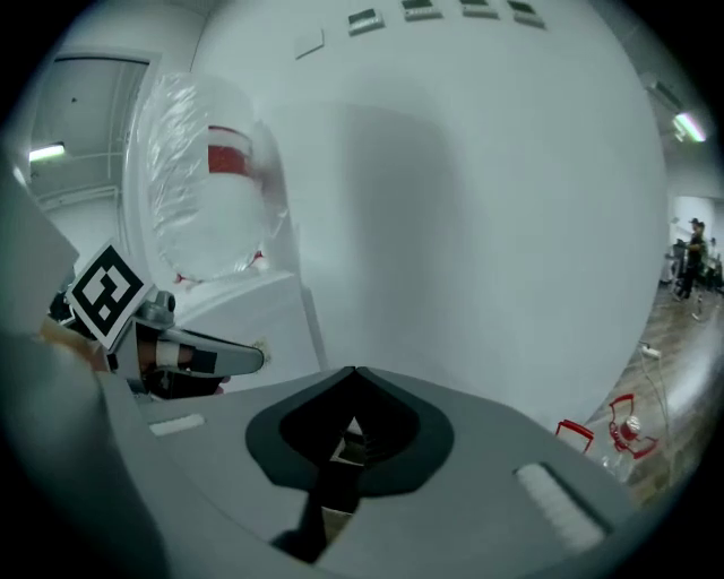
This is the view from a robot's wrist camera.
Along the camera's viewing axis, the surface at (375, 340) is 15.6 in out.
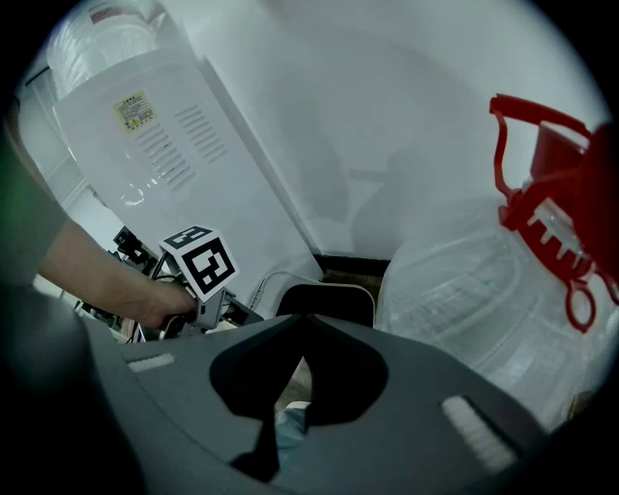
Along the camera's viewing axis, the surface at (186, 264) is 5.0 in out.
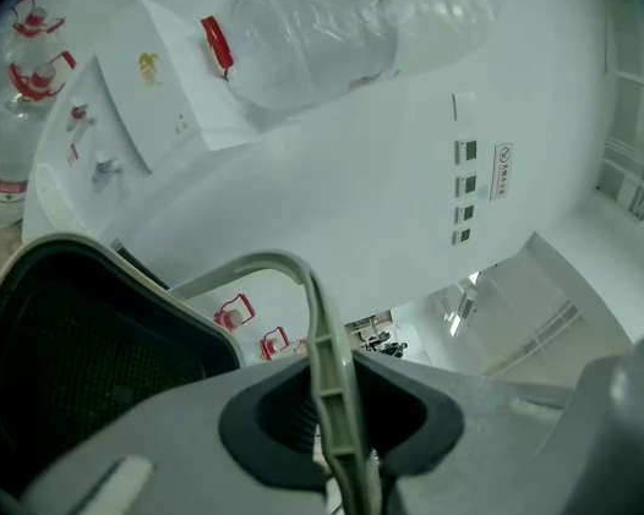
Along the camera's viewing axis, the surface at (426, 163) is 18.9 in out.
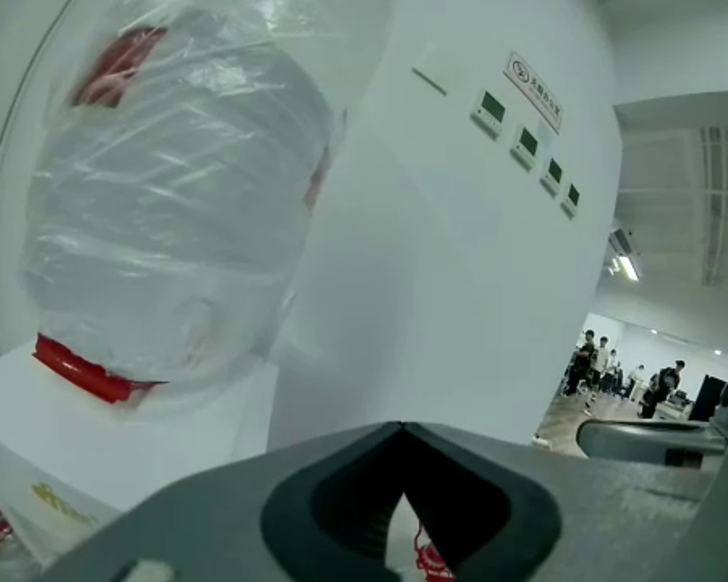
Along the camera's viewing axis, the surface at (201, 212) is 5.0 in out.
